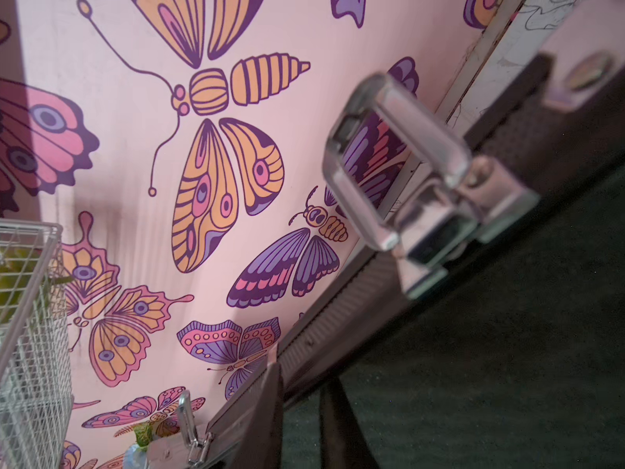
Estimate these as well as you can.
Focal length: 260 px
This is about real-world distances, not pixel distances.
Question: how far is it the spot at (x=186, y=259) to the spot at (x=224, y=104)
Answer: 185mm

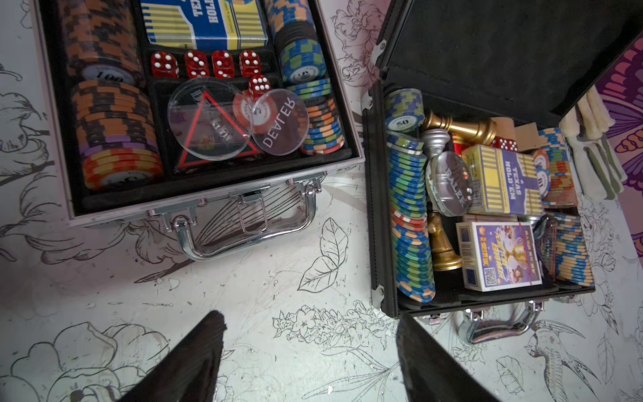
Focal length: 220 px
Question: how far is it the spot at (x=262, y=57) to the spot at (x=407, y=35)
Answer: 136mm

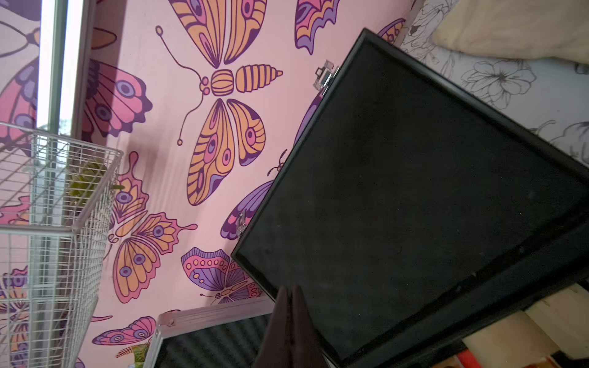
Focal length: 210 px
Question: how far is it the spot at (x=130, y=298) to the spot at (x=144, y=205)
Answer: 227mm

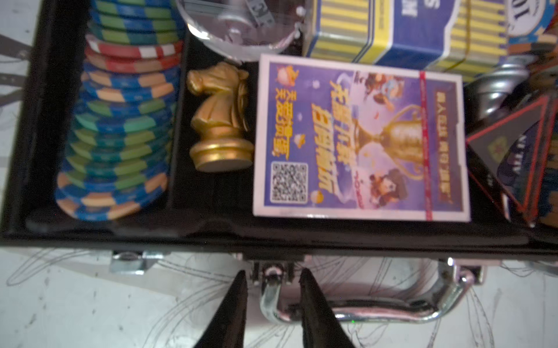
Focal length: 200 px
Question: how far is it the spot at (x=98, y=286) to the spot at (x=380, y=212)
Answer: 140mm

